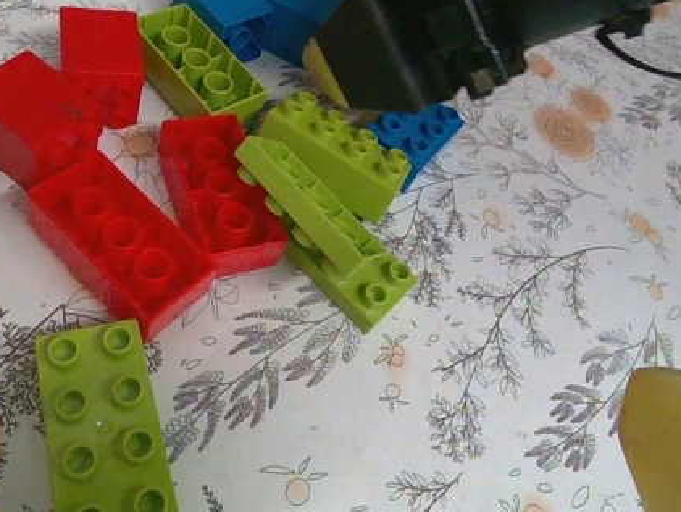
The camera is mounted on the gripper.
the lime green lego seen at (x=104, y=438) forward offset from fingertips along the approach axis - 6 cm
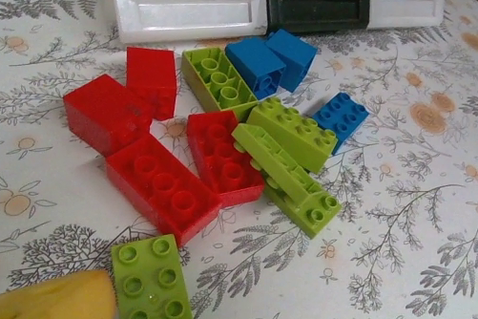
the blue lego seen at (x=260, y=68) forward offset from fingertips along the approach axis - 22 cm
